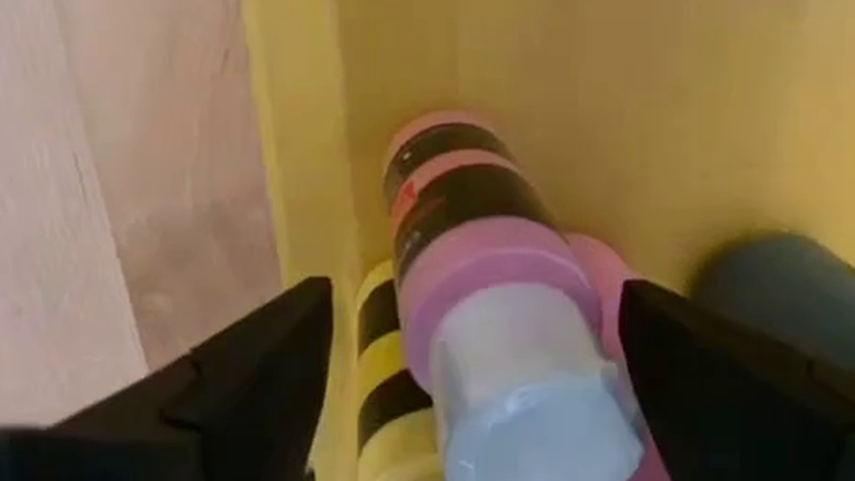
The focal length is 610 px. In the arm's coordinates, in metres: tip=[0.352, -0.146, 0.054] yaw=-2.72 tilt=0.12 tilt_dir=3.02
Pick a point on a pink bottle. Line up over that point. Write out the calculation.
Pink bottle: pixel (494, 339)
Where the gripper would land: (484, 304)
Error right in the image ≈ -0.004 m
Error up in the image ≈ 0.011 m (as if seen from straight overhead; perspective puts the point's pixel below the landing spot)
Image right, in the arm's axes = (cos(yaw), sin(yaw)) = (cos(-2.72), sin(-2.72)) = (-0.912, -0.409)
Image up, in the arm's axes = (-sin(yaw), cos(yaw)) = (0.409, -0.912)
Move = error right * image right + error up * image up = -0.004 * (-0.912, -0.409) + 0.011 * (0.409, -0.912) = (0.008, -0.008) m
Target = tip + move = (0.352, -0.146) + (0.008, -0.008) = (0.360, -0.154) m
Length of the move = sqrt(0.008^2 + (-0.008)^2) = 0.011 m
Lined up before the move (within 0.02 m)? 0.011 < 0.02, so yes
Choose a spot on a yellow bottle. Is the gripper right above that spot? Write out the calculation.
Yellow bottle: pixel (386, 375)
Where the gripper would land: (484, 304)
Error right in the image ≈ -0.018 m
Error up in the image ≈ -0.026 m
Image right, in the arm's axes = (cos(yaw), sin(yaw)) = (cos(-2.72), sin(-2.72)) = (-0.912, -0.409)
Image up, in the arm's axes = (-sin(yaw), cos(yaw)) = (0.409, -0.912)
Move = error right * image right + error up * image up = -0.018 * (-0.912, -0.409) + (-0.026) * (0.409, -0.912) = (0.006, 0.031) m
Target = tip + move = (0.352, -0.146) + (0.006, 0.031) = (0.358, -0.115) m
Length of the move = sqrt(0.006^2 + 0.031^2) = 0.032 m
Lined up (within 0.02 m)? 0.032 >= 0.02, so no
